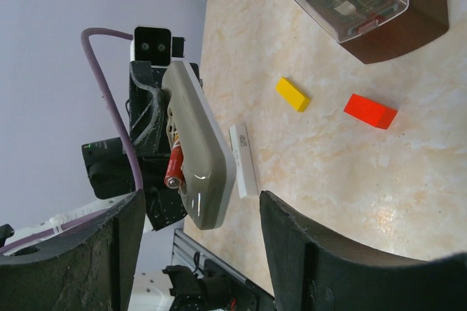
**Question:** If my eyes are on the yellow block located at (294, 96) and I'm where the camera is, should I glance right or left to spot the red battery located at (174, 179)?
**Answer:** left

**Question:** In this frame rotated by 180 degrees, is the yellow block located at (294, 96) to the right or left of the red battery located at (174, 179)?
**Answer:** left

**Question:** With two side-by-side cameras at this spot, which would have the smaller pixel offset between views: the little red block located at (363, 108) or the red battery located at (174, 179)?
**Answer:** the little red block

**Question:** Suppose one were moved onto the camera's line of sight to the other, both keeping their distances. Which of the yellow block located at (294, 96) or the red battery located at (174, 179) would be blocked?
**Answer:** the yellow block

